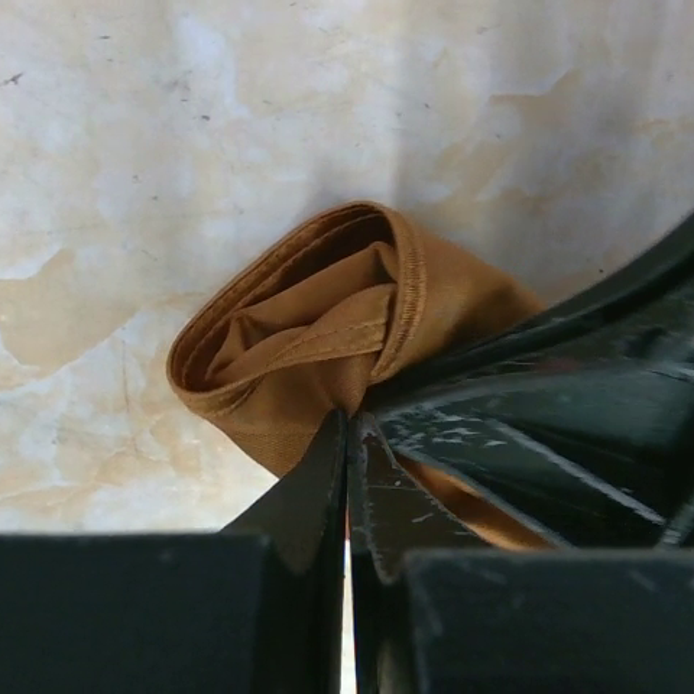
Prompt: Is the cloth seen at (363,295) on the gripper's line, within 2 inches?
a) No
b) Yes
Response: b)

